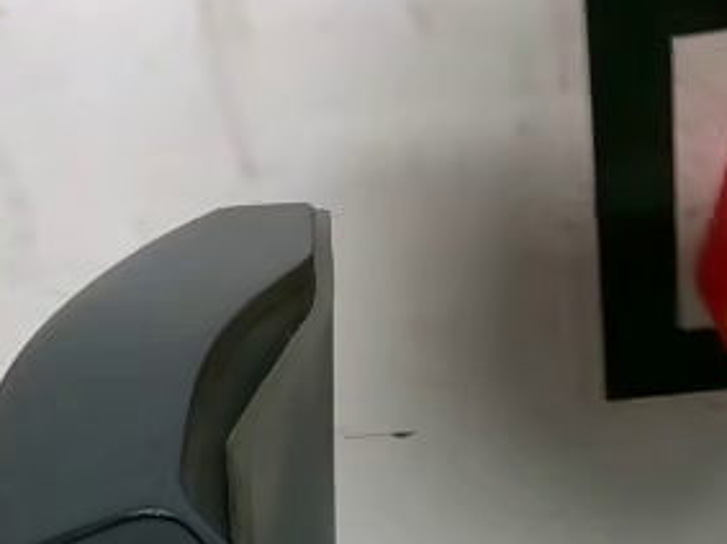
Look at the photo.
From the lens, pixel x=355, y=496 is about 0.27 metres away.
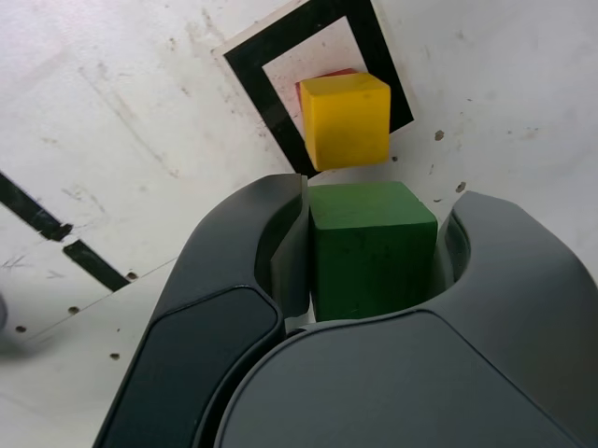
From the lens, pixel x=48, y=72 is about 0.22 metres away.
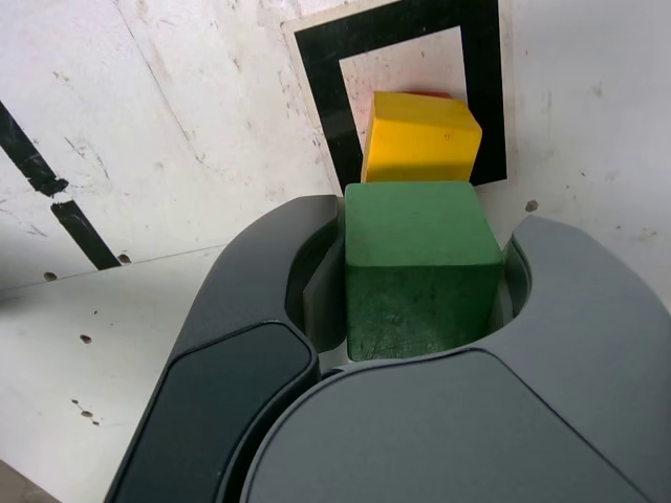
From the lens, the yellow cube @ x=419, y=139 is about 0.15 metres away.
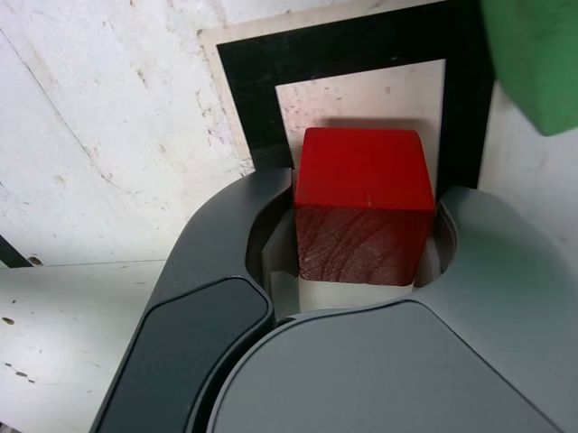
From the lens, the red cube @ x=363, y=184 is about 0.10 metres away.
